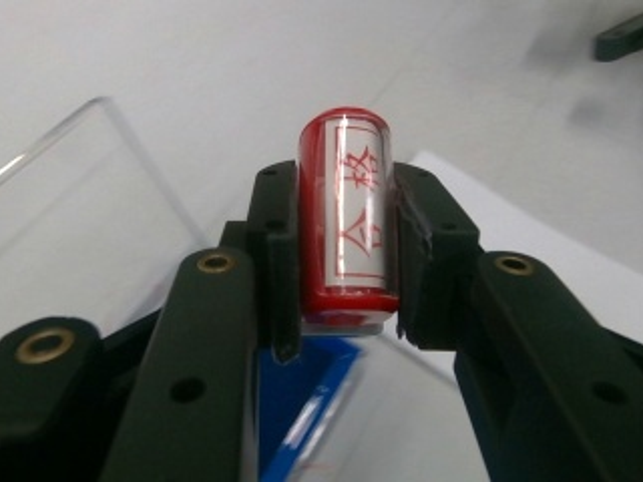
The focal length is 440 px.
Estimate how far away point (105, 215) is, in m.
0.23
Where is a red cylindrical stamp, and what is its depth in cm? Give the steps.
Position in the image: (348, 233)
Edges: (348, 107), (348, 332)
Size in the image = 332 - 107 = 225 px
Real size ~ 5.4 cm
Depth = focal length * real size / size in the image = 440 * 5.4 / 225 = 10.6 cm
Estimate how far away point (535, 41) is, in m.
0.32
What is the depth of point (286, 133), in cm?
26.0
